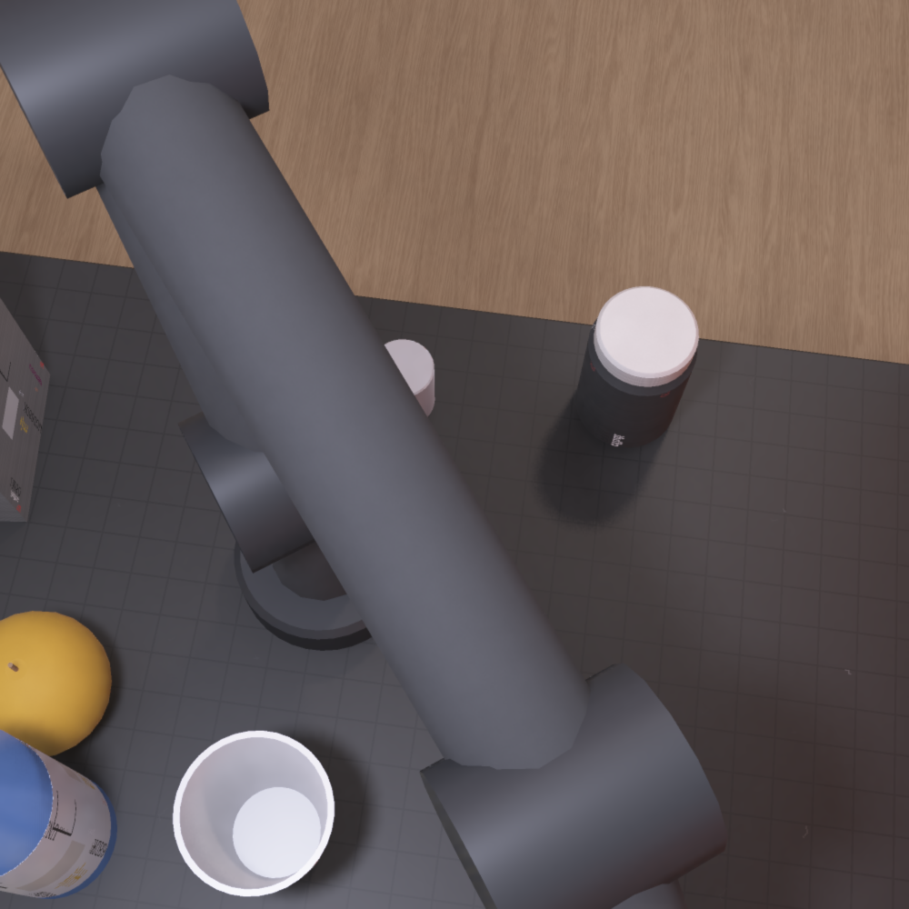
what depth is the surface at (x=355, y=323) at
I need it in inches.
18.4
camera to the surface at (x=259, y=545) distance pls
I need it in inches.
22.7
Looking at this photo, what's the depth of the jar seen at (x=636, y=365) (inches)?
27.9
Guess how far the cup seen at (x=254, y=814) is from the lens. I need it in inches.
28.1
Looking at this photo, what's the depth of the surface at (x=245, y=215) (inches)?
18.1
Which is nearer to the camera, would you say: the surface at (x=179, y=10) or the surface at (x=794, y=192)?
surface at (x=179, y=10)
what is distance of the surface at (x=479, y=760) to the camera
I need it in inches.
17.8
